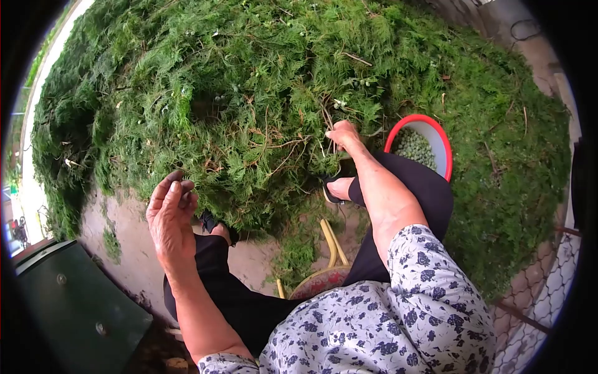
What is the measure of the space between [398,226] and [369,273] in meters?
0.163

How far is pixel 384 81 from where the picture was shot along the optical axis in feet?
1.975

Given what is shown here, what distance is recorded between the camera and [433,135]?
64.9 centimetres

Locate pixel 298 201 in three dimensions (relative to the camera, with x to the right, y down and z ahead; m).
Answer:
(0.013, 0.055, 0.688)

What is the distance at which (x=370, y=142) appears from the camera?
0.576 meters

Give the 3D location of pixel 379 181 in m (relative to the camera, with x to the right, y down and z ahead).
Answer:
(0.153, -0.009, 0.323)

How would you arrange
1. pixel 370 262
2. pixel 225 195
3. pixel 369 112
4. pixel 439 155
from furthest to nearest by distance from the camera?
pixel 439 155 → pixel 225 195 → pixel 369 112 → pixel 370 262

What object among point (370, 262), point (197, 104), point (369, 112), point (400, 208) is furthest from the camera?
point (369, 112)

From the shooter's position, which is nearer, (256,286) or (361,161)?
(361,161)

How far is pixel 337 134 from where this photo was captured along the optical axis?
0.433 metres

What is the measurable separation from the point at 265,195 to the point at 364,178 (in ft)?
1.142

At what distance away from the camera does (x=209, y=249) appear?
421 millimetres

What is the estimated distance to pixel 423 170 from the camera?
11.93 inches

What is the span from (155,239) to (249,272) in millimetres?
612

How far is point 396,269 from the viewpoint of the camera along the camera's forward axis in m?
0.218

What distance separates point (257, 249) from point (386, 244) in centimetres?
56.3

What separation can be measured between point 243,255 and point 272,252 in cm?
12.2

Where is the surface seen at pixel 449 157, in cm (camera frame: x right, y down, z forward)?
(65.4, -12.0, 61.2)

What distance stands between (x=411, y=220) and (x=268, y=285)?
69.4 cm

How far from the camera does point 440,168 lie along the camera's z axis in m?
0.667

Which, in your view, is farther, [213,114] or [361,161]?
[213,114]

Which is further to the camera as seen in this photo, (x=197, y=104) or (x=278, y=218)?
(x=278, y=218)

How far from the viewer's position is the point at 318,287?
44.2 centimetres
